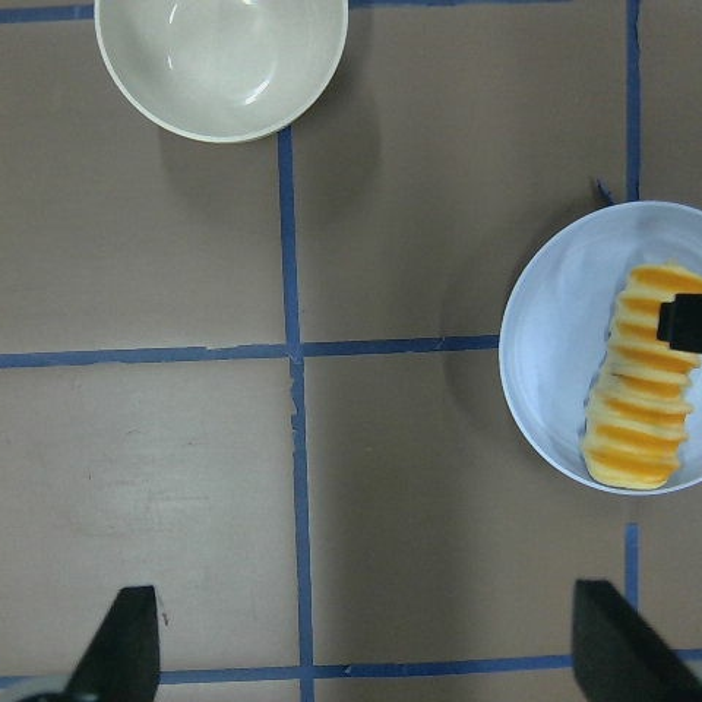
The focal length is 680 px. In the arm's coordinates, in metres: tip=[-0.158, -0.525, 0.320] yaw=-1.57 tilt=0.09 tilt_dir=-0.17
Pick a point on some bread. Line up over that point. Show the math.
Bread: at (636, 405)
Spot straight below the gripper: (323, 421)
Gap right in the picture ≈ 0.204 m
Gap up in the picture ≈ 0.011 m
Picture right, in the arm's axes = (cos(yaw), sin(yaw)) = (cos(-1.57), sin(-1.57)) = (0.001, -1.000)
Picture up, in the arm's axes = (-sin(yaw), cos(yaw)) = (1.000, 0.001)
Move = gap right · picture right + gap up · picture up = 0.204 · (0.001, -1.000) + 0.011 · (1.000, 0.001) = (0.011, -0.204) m
Goal = tip + move = (-0.158, -0.525) + (0.011, -0.204) = (-0.147, -0.729) m
Length of the move = √(0.011² + (-0.204)²) = 0.204 m
Already lined up (within 0.02 m)? 0.204 ≥ 0.02, so no
